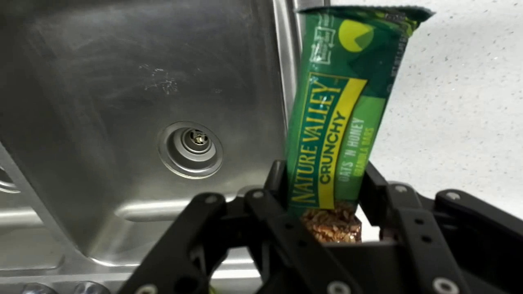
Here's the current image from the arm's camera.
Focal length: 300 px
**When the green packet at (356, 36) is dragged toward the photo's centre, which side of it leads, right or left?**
Left

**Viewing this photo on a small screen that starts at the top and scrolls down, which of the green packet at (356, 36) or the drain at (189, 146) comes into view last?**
The drain

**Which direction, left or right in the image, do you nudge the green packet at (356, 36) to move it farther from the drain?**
Right

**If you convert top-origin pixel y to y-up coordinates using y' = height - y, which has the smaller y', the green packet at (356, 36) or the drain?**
The drain

